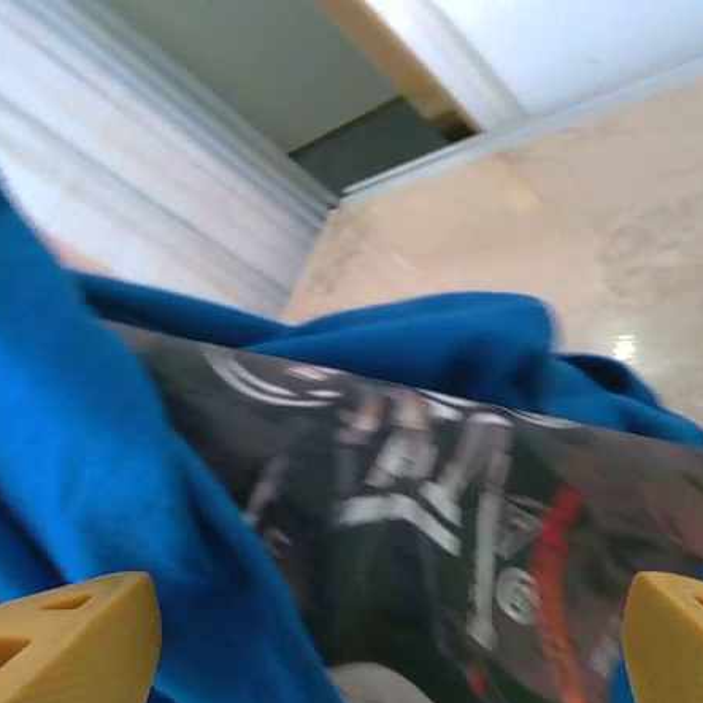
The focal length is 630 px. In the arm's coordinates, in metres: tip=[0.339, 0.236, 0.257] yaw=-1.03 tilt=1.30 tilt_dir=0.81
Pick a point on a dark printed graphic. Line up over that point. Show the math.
Dark printed graphic: pixel (470, 540)
Where the gripper would land: right of the image
Gap right in the image ≈ -0.007 m
Gap up in the image ≈ 0.024 m
Image right, in the arm's axes = (cos(yaw), sin(yaw)) = (cos(-1.03), sin(-1.03)) = (0.515, -0.857)
Image up, in the arm's axes = (-sin(yaw), cos(yaw)) = (0.857, 0.515)
Move = gap right × image right + gap up × image up = -0.007 × (0.515, -0.857) + 0.024 × (0.857, 0.515) = (0.017, 0.018) m
Target = tip + move = (0.339, 0.236) + (0.017, 0.018) = (0.356, 0.254) m
Length of the move = √(0.017² + 0.018²) = 0.025 m
Lined up before the move (within 0.02 m)? 0.025 ≥ 0.02, so no
